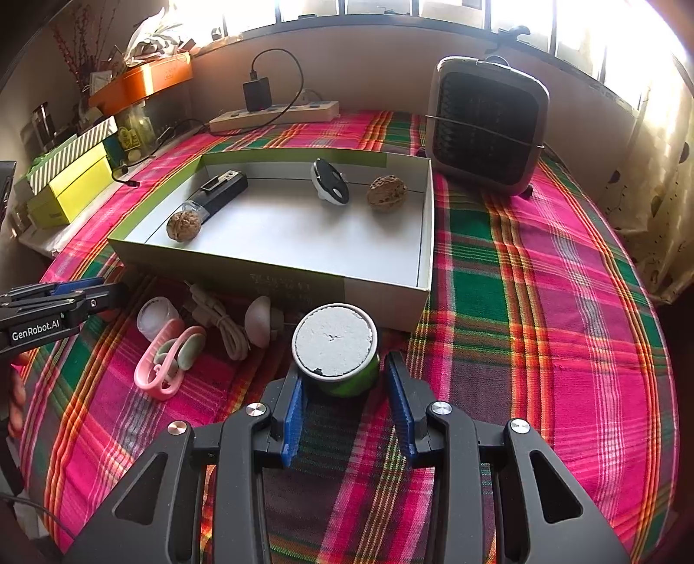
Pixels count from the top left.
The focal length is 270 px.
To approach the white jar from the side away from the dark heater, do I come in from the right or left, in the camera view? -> left
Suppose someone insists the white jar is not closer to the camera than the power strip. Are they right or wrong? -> wrong
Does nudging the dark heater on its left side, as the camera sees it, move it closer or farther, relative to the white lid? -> farther
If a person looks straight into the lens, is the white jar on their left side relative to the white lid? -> no
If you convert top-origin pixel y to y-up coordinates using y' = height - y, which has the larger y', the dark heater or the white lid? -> the dark heater
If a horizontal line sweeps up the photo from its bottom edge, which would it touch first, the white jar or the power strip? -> the white jar
